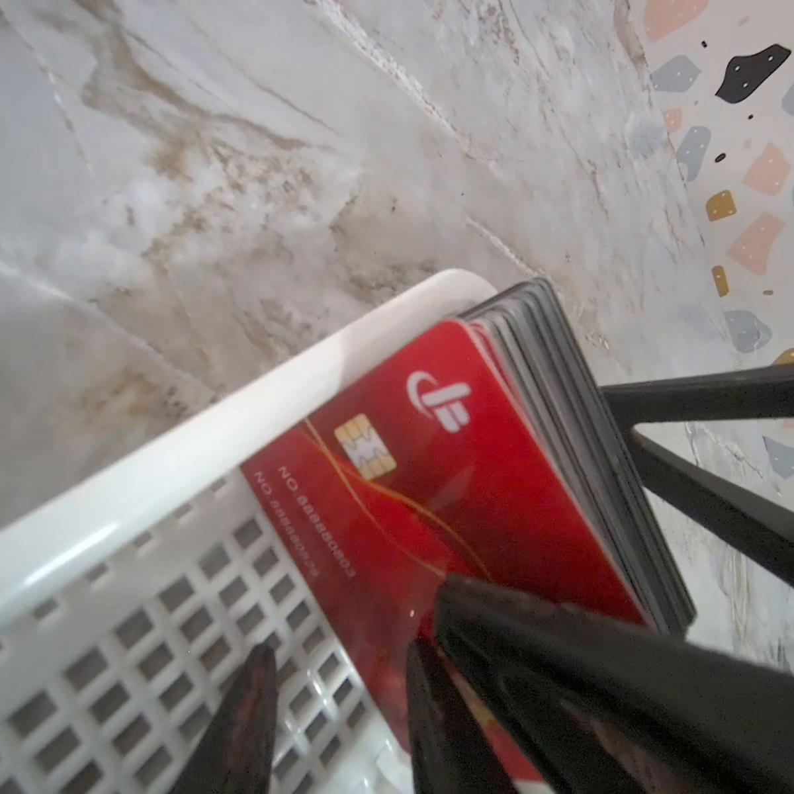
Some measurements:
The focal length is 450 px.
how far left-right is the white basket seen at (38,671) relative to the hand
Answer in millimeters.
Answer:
51 millimeters left.
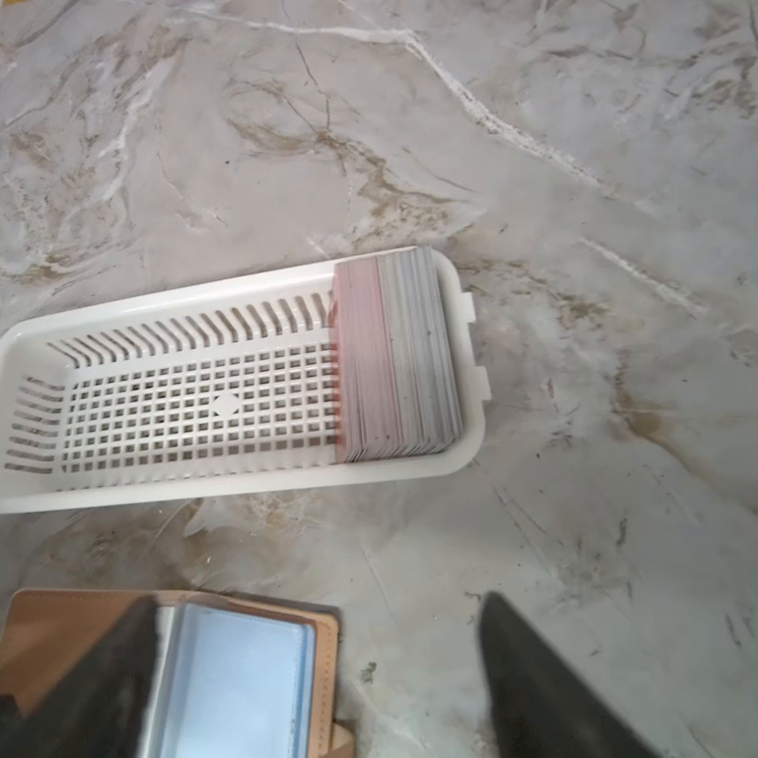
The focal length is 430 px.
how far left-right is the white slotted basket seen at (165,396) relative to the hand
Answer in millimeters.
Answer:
98 millimeters left.
